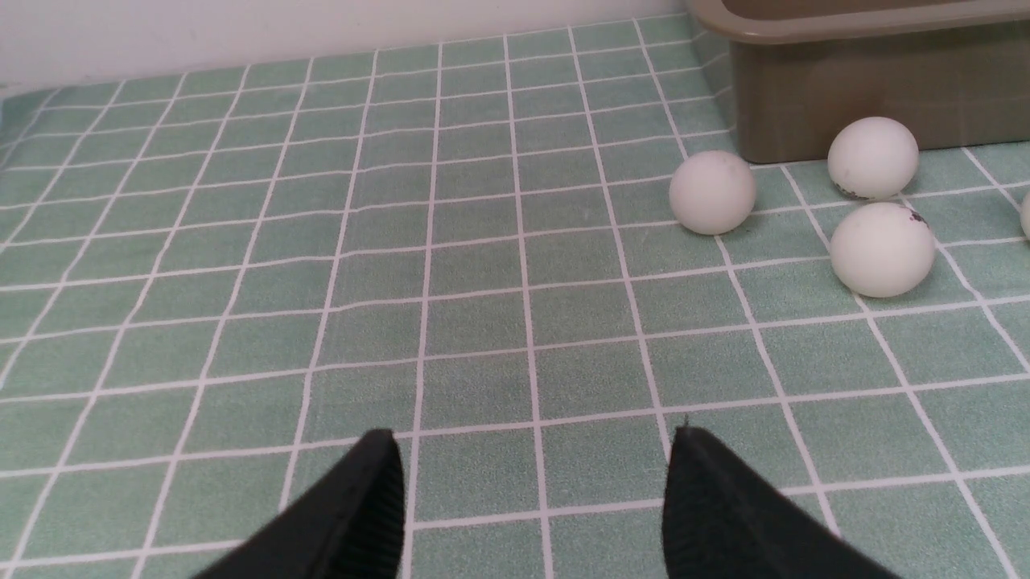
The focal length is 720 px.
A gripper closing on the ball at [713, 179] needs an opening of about 3.9 cm.
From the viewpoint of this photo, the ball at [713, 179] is 33.1 cm away.
